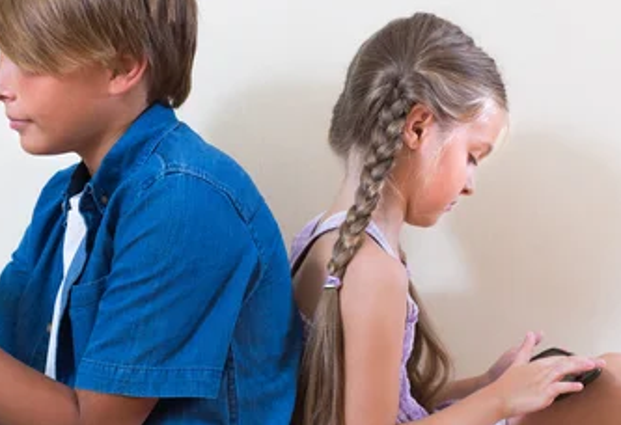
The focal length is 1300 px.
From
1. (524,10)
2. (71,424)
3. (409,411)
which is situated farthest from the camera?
(524,10)

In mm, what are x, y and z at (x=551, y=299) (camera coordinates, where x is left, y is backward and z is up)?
(-298, -1622, -108)

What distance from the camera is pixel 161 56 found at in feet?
3.99

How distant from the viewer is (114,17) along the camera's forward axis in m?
1.18

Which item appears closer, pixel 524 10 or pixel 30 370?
pixel 30 370

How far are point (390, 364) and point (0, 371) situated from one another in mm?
374

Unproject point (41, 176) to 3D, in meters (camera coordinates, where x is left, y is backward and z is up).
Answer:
(0.32, -1.52, 0.04)

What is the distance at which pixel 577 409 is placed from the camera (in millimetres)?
1407

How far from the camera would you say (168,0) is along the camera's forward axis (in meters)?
1.21

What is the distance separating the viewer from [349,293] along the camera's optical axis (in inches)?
49.2

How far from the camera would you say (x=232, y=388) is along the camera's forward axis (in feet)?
3.89

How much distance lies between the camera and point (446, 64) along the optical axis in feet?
4.31

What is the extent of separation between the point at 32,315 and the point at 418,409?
1.35 ft

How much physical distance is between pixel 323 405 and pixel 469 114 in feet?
1.07

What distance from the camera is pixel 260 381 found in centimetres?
121

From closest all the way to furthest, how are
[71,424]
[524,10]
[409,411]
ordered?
[71,424]
[409,411]
[524,10]

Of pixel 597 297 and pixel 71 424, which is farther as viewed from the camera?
pixel 597 297

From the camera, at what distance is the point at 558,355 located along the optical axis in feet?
4.47

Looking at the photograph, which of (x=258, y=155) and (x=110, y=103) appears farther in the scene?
(x=258, y=155)

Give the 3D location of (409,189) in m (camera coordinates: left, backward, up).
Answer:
(-0.10, -1.33, 0.02)

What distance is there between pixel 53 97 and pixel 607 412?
68 cm

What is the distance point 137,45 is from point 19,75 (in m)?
0.11

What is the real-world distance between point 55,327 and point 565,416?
1.86 feet
